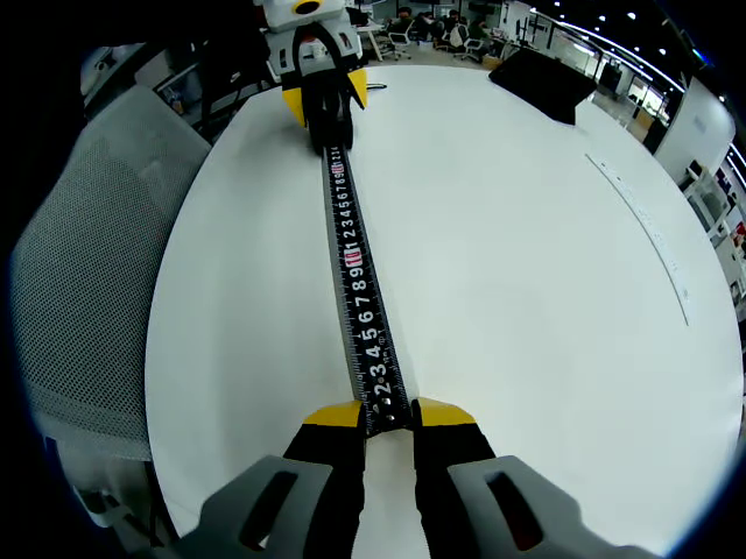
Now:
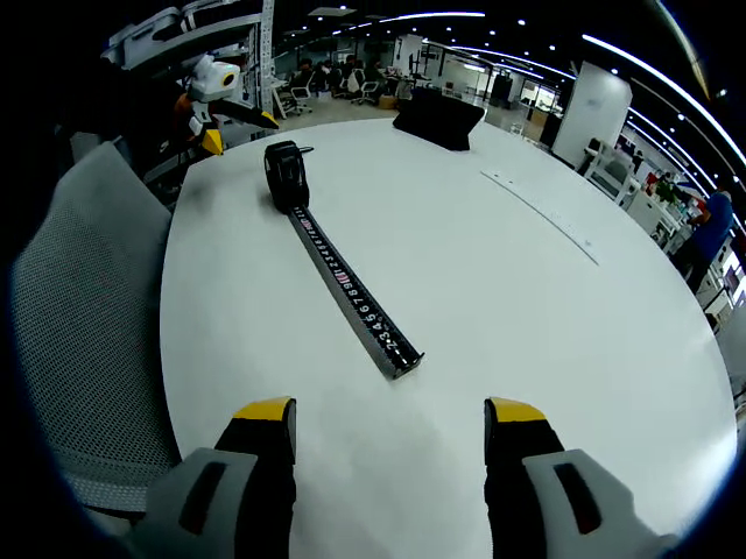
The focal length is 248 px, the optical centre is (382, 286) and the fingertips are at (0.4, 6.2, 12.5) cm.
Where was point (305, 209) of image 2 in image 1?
[345, 150]
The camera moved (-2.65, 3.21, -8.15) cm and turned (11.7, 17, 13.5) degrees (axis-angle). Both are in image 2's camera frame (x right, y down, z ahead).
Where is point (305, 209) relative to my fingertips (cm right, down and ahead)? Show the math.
Same point in image 1: (345, 150)
Lens distortion: large, but it has little effect on this depth
Without the rotation = (345, 150) rotated by (-11.7, -17, -13.5) degrees = (244, 220)
Disparity in x = 244 − 305 = -61 px
Pixels from centre = 244 − 382 = -138 px
Depth = (focal length × move right − pixels from centre × move ahead) ÷ disparity = (248 × (-2.65) − (-138) × (-8.15)) ÷ (-61) = (-657.2 − 1124.7) ÷ (-61) = -1781.9 ÷ (-61) = 29.2 cm
Right of the camera ≈ -9.6 cm
Down from the camera ≈ -9.8 cm
From the fingertips = (right, down, depth) − fingertips = (-9.6, -9.8, 29.2) − (0.4, 6.2, 12.5) = (-10.0, -16.0, 16.7) cm
Between the fingers? no
